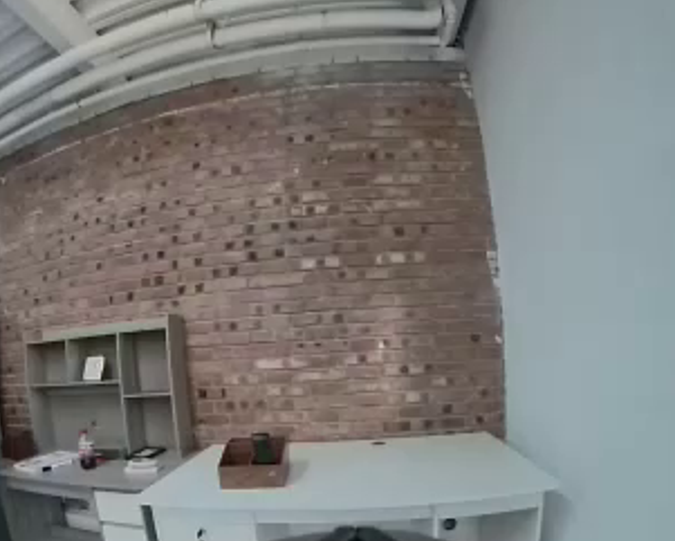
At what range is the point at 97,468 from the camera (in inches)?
40.63

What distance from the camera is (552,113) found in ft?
3.093

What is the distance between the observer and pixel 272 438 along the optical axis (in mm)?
973

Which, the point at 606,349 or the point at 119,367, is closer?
the point at 606,349

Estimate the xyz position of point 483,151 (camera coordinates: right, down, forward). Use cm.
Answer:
(65.6, -57.0, 151.9)

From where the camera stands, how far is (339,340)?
53.89 inches

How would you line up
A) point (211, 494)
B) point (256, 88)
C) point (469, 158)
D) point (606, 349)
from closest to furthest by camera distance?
point (606, 349) → point (211, 494) → point (469, 158) → point (256, 88)

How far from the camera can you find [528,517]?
742 mm

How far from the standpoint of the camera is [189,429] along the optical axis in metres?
1.293

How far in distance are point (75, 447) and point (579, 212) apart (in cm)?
233.0

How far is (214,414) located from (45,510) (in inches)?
43.85

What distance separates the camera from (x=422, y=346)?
4.400 ft

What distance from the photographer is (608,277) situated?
716 millimetres

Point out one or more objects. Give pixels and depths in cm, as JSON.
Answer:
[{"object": "box", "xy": [254, 456], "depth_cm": 84.3}]

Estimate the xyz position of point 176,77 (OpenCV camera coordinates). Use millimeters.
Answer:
(-810, -1022, 1642)

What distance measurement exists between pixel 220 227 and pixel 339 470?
3.707ft

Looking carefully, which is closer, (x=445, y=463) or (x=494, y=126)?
(x=445, y=463)

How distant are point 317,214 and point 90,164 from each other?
51.34 inches
